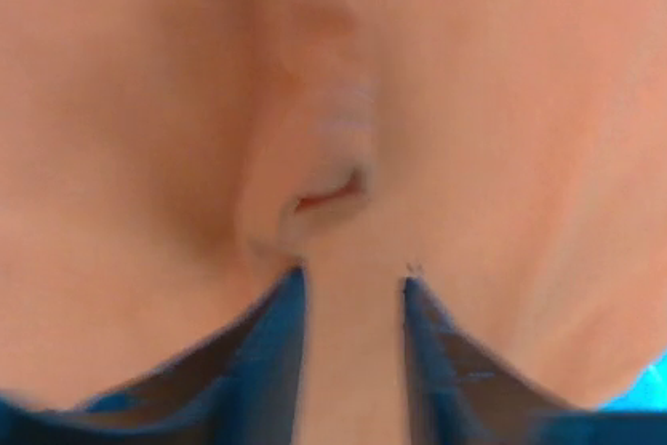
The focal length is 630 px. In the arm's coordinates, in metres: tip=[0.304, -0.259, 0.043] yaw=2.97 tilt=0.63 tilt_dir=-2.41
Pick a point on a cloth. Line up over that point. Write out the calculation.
Cloth: at (616, 39)
Spot straight below the gripper: (315, 242)
Gap right in the picture ≈ 0.096 m
Gap up in the picture ≈ 0.051 m
Picture right, in the arm's axes = (cos(yaw), sin(yaw)) = (cos(2.97), sin(2.97)) = (-0.985, 0.171)
Picture up, in the arm's axes = (-sin(yaw), cos(yaw)) = (-0.171, -0.985)
Move = gap right * picture right + gap up * picture up = 0.096 * (-0.985, 0.171) + 0.051 * (-0.171, -0.985) = (-0.103, -0.034) m
New position = tip + move = (0.304, -0.259) + (-0.103, -0.034) = (0.201, -0.293) m
Length of the move = sqrt((-0.103)^2 + (-0.034)^2) = 0.108 m
Lined up before the move (within 0.02 m)? 0.108 >= 0.02, so no
